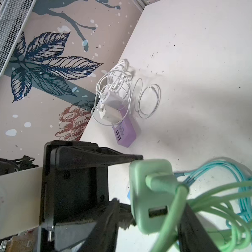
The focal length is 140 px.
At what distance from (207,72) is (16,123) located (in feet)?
2.383

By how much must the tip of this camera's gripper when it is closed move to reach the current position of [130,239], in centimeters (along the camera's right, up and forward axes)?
(-0.3, -18.3, 22.0)

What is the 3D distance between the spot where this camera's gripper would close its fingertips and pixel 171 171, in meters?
0.027

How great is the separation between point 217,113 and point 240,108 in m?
0.037

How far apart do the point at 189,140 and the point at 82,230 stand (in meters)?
0.221

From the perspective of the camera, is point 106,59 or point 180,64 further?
point 106,59

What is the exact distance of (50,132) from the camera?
723mm

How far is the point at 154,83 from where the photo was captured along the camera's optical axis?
40.4 cm

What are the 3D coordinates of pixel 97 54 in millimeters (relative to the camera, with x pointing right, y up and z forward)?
(-123, 308, 672)

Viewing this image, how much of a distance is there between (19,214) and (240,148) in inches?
10.77

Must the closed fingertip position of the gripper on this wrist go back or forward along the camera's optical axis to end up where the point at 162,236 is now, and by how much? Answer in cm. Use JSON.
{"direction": "back", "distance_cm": 1.9}

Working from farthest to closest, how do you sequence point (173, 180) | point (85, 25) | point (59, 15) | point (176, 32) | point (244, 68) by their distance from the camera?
point (85, 25) > point (59, 15) > point (176, 32) > point (244, 68) > point (173, 180)

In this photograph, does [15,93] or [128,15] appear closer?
[15,93]

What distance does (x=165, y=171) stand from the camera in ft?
0.291

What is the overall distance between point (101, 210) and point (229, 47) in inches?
13.52

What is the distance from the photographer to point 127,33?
2.256 feet

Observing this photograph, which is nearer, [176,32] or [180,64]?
[180,64]

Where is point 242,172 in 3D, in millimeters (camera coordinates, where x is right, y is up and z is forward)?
(168, -63, 180)

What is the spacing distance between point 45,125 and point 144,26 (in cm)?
58.9

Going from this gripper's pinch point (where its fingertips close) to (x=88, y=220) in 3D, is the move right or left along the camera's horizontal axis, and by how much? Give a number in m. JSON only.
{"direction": "left", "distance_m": 0.044}

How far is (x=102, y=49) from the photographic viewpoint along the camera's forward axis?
673mm

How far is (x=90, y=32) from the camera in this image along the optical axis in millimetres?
631

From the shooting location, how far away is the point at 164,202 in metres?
0.088

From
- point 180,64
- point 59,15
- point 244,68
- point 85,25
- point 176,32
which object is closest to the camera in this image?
point 244,68

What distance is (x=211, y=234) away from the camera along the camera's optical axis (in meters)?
0.119

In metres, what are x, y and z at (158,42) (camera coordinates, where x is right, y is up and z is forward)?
(0.110, 0.260, 0.452)

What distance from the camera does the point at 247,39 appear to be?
23.0 cm
